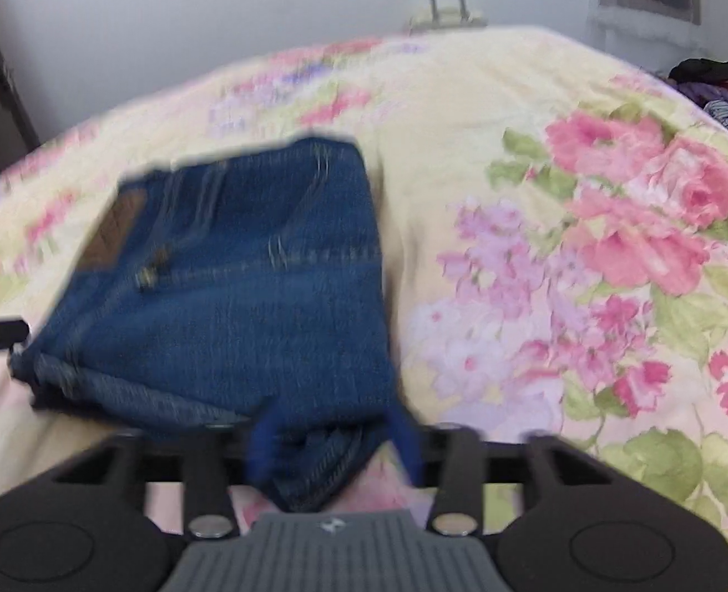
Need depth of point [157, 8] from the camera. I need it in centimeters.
Approximately 157.3 cm
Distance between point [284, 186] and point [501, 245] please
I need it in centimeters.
Approximately 15.2 cm
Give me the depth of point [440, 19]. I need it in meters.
Approximately 1.576 m
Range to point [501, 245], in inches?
Approximately 9.5 in
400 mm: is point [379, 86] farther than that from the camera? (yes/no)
Yes
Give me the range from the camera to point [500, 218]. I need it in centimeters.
Approximately 26.1 cm
